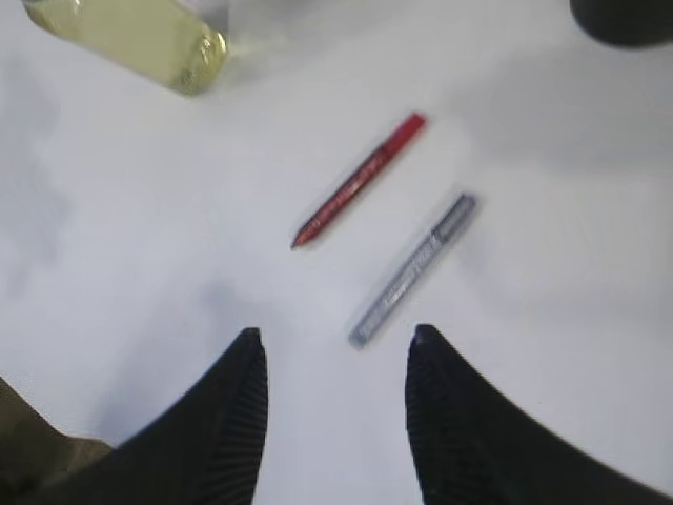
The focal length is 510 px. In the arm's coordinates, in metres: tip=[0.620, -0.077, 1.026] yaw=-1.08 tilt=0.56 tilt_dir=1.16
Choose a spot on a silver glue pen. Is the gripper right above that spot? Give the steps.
Silver glue pen: pixel (443, 237)
Where the gripper would land: (455, 272)
Offset right in the picture ≈ -0.008 m
Offset up in the picture ≈ 0.023 m
Picture right, in the arm's axes = (cos(yaw), sin(yaw)) = (cos(-1.08), sin(-1.08)) = (0.471, -0.882)
Picture up, in the arm's axes = (-sin(yaw), cos(yaw)) = (0.882, 0.471)
Move = offset right × picture right + offset up × picture up = -0.008 × (0.471, -0.882) + 0.023 × (0.882, 0.471) = (0.017, 0.018) m
New position = tip + move = (0.620, -0.077) + (0.017, 0.018) = (0.637, -0.059) m
Distance to move = √(0.017² + 0.018²) = 0.025 m
Lined up (within 0.02 m)? 0.025 ≥ 0.02, so no
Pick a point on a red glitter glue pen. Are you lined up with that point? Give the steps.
Red glitter glue pen: pixel (389, 149)
Where the gripper would land: (455, 272)
Offset right in the picture ≈ -0.045 m
Offset up in the picture ≈ 0.084 m
Picture right, in the arm's axes = (cos(yaw), sin(yaw)) = (cos(-1.08), sin(-1.08)) = (0.471, -0.882)
Picture up, in the arm's axes = (-sin(yaw), cos(yaw)) = (0.882, 0.471)
Move = offset right × picture right + offset up × picture up = -0.045 × (0.471, -0.882) + 0.084 × (0.882, 0.471) = (0.053, 0.079) m
New position = tip + move = (0.620, -0.077) + (0.053, 0.079) = (0.673, 0.002) m
Distance to move = √(0.053² + 0.079²) = 0.095 m
Lined up (within 0.02 m)? 0.095 ≥ 0.02, so no
